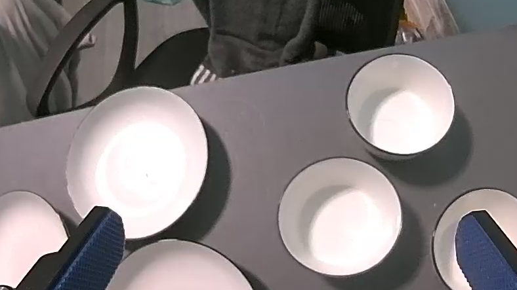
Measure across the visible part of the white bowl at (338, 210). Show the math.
Actual size ≈ 11.1 cm
Edge pixels: (278, 217), (401, 217)
Apparent size = 401 − 278 = 123 px
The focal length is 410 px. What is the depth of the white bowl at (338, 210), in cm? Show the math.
Depth = focal length × actual size / apparent size = 410 × 11.1 / 123 = 37.0 cm
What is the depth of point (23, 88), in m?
0.965
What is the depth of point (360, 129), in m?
0.407
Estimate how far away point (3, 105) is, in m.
0.872
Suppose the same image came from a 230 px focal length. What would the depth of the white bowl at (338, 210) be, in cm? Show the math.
Depth = focal length × actual size / apparent size = 230 × 11.1 / 123 = 20.8 cm
